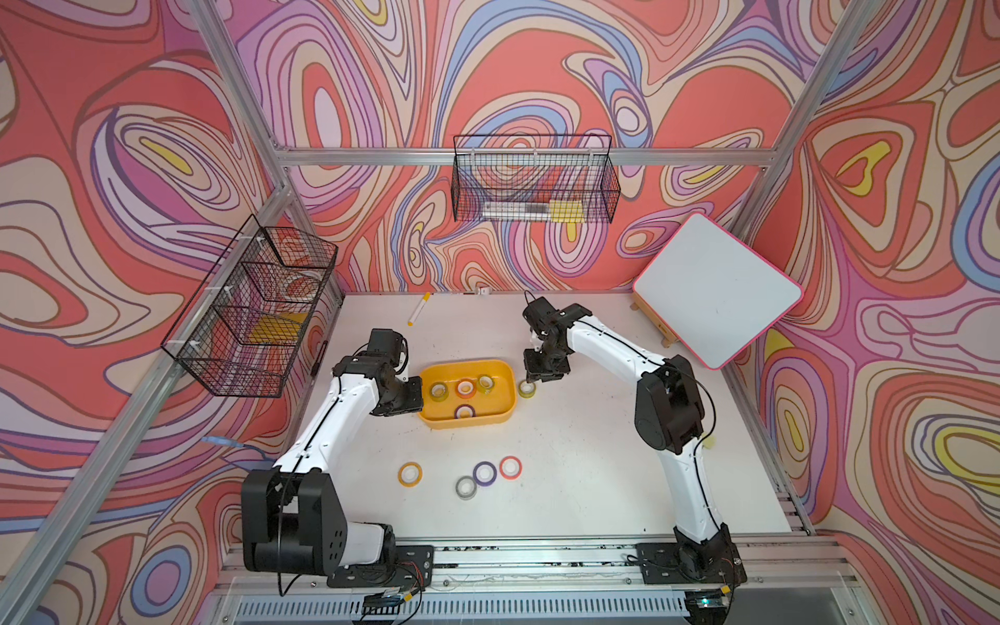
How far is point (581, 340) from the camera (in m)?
0.684
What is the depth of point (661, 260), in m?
1.111
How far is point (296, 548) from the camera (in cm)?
42.1
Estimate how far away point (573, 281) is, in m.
1.242
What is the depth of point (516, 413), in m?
0.962
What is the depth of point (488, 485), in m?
0.849
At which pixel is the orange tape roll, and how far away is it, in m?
(410, 474), 0.868 m
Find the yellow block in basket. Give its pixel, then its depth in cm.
(272, 329), 73.0 cm
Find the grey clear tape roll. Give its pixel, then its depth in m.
(465, 487), 0.845 m
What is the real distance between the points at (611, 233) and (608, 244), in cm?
3.4
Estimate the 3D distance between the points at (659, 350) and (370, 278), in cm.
91.0
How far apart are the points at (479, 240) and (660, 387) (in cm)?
72.3
